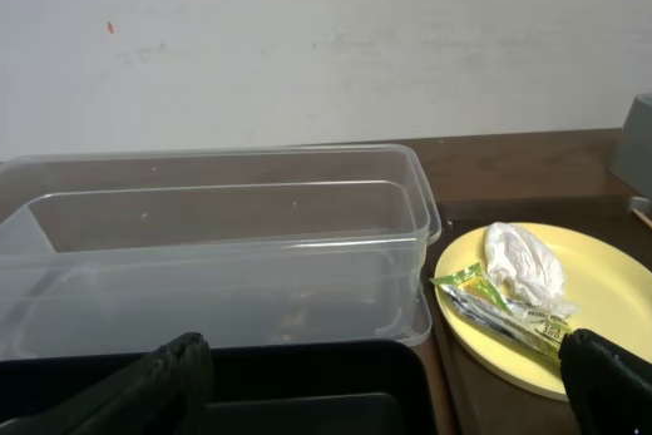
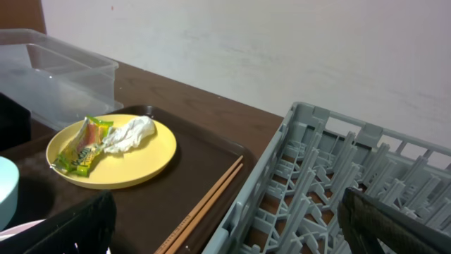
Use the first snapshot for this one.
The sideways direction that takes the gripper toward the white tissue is right.
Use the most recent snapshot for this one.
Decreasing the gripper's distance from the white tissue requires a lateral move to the left.
